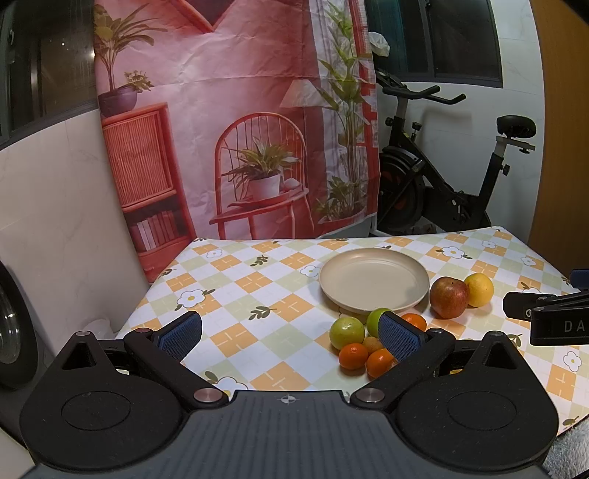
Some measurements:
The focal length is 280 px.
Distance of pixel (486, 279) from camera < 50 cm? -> Yes
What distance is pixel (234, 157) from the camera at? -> 93.7 cm
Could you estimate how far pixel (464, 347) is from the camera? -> 8.1 cm
